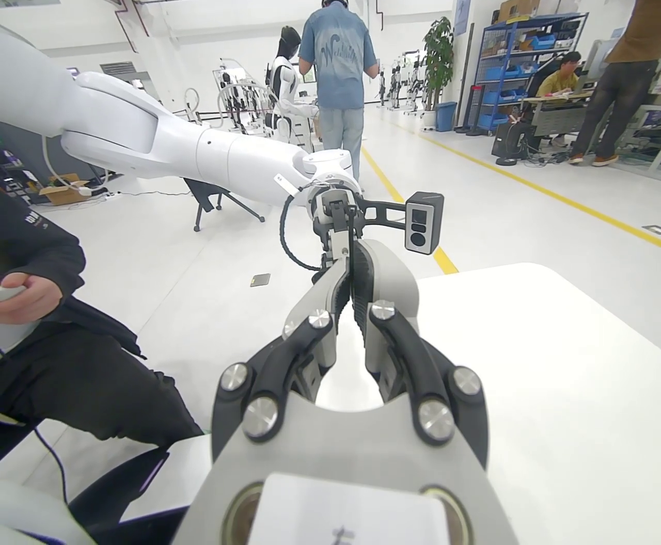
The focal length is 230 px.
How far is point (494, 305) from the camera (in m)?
0.480
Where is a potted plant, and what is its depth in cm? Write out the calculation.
Pixel: (439, 61)
Edge pixels: (426, 72), (451, 72)
Span in pixels = 451 - 426 = 25 px
Actual span ~ 46.6 cm
Distance from the camera = focal length * actual span / span in pixels = 230 * 46.6 / 25 = 428.7 cm
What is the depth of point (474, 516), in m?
0.044
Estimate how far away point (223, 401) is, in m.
0.065
